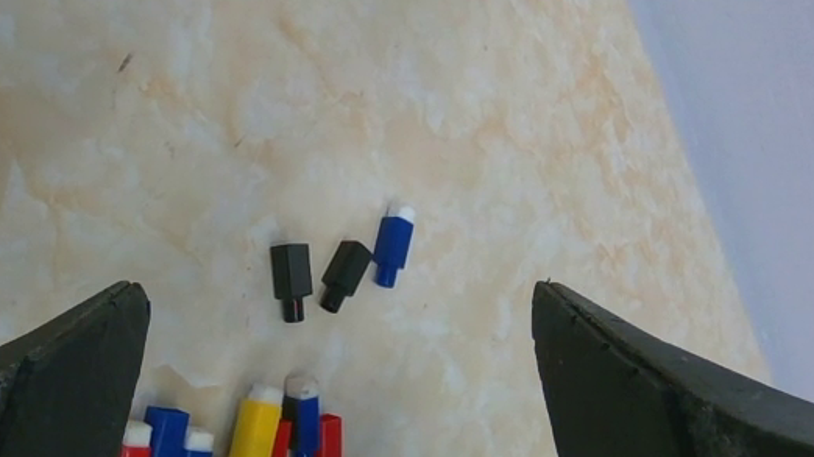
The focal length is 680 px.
Query: fingertips to the black cap at pixel (351,261), forward component along the approach axis only? [meters]
Result: around 0.101 meters
Query: How far in the gripper's pointing direction does the blue cap at pixel (167,420) lie beyond the fingertips? [meters]
Result: around 0.018 meters
Query: is the gripper right of the blue cap at pixel (167,420)
Result: yes
Query: Find the depth of the red cap at pixel (332,425). [meters]
Result: around 0.295 meters
